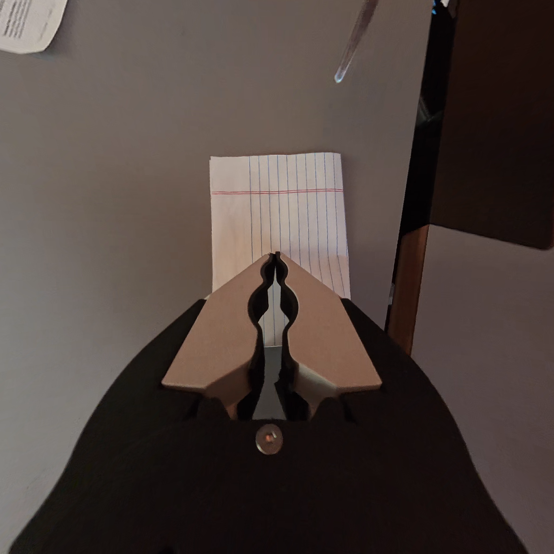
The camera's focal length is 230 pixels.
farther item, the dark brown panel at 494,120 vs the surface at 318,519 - The dark brown panel at 494,120
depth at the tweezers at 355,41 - 167mm
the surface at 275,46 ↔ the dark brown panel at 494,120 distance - 174mm
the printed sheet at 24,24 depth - 159mm
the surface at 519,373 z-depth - 159mm
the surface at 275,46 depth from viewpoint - 170mm
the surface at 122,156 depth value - 155mm
